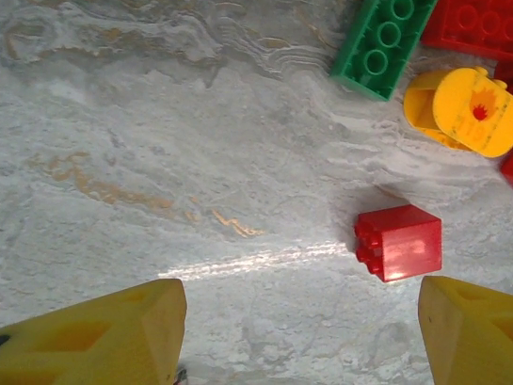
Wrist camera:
<question>If someone wants to set a spoon beside the green brick at pixel [386, 31] on the same side as the gripper, which side, right or left, in the camera's view should they use?</question>
<answer>Left</answer>
<question>Someone sharing the camera's viewpoint is told to glance toward the green brick at pixel [386, 31]. With 12 o'clock straight ahead, should they glance nearer 3 o'clock or 9 o'clock?</question>
<answer>3 o'clock</answer>
